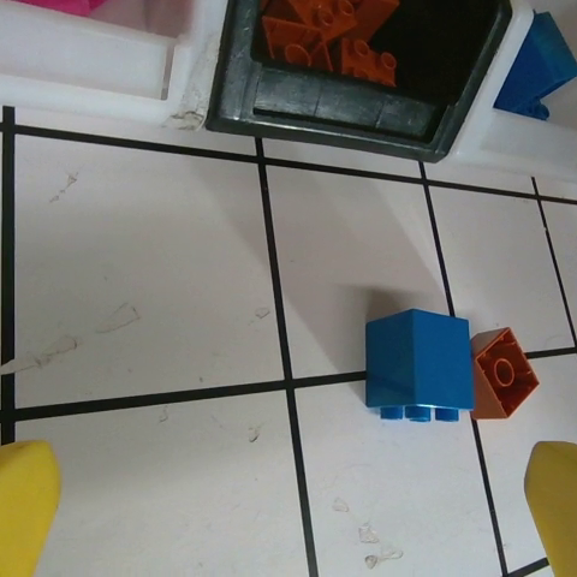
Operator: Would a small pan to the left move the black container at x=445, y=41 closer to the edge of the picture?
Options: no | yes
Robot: yes
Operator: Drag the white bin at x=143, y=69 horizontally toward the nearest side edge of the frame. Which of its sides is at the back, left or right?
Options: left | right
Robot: right
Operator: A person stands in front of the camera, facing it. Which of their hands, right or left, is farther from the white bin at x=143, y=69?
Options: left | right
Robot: left
